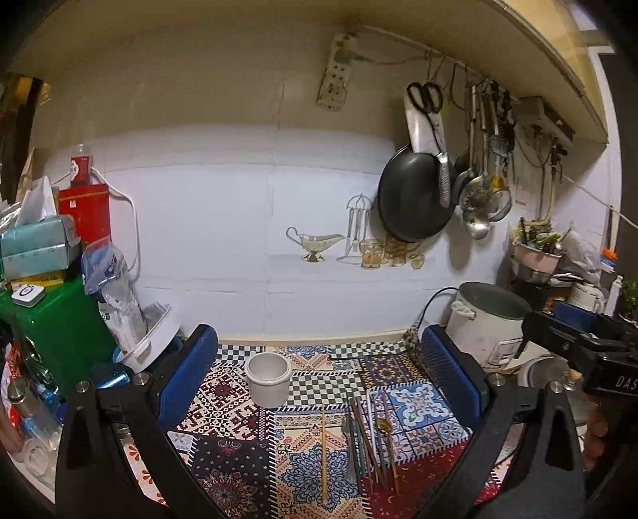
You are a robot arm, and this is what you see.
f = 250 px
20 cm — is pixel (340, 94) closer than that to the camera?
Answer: No
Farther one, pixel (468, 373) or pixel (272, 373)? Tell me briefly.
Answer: Pixel (272, 373) sits farther back.
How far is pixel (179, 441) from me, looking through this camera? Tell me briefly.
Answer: 29.5 cm, roughly.
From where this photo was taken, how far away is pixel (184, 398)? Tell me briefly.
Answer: Depth: 7.2 cm.
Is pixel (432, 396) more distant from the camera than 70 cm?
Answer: No
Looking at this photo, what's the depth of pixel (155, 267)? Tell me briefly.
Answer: Looks like 49.5 cm.
